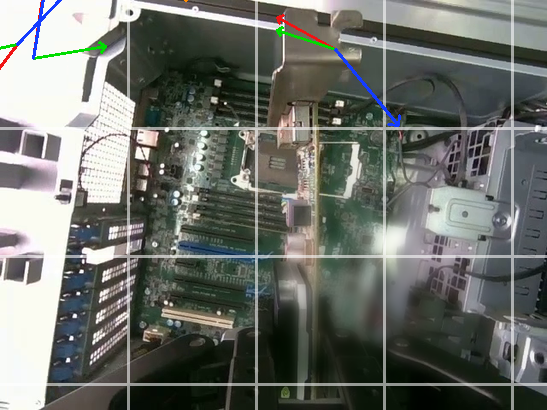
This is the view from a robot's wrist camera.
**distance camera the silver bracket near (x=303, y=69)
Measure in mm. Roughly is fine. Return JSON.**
{"result_mm": 110}

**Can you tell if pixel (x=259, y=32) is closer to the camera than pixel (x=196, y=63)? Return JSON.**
{"result": true}

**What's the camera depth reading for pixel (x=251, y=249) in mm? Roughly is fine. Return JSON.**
{"result_mm": 405}

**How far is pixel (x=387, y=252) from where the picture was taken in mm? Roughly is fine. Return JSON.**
{"result_mm": 418}

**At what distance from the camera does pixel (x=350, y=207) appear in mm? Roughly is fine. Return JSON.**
{"result_mm": 405}

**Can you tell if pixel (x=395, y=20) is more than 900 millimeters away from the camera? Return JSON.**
{"result": false}

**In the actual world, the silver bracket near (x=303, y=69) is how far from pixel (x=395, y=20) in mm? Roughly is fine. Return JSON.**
{"result_mm": 407}

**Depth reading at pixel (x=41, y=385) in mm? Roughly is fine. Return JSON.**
{"result_mm": 261}

